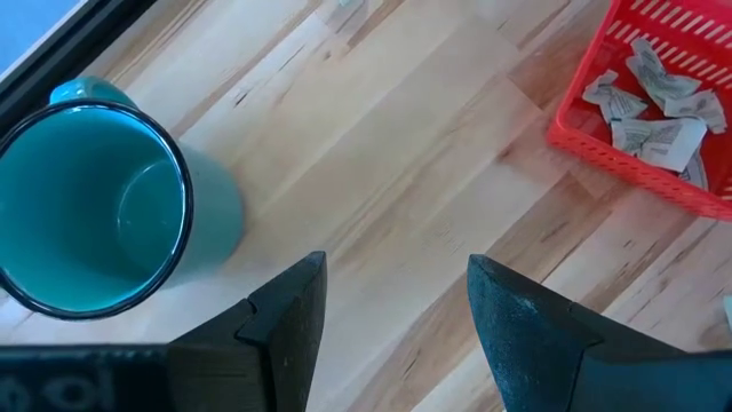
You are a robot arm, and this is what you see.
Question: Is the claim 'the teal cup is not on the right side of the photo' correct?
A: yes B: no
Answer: A

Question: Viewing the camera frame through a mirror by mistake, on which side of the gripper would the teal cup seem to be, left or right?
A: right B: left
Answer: A

